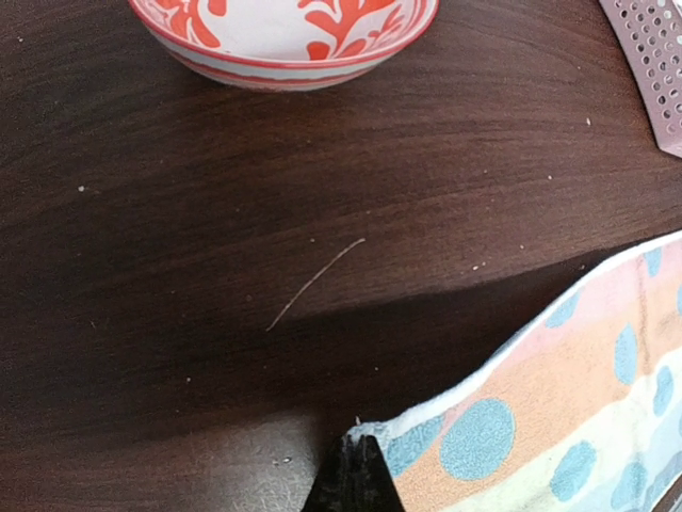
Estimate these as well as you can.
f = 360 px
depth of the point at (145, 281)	12.4 cm.
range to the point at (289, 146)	14.5 cm.
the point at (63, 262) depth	11.4 cm.
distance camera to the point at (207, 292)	13.0 cm.
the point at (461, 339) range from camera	15.9 cm.
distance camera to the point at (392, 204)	15.5 cm.
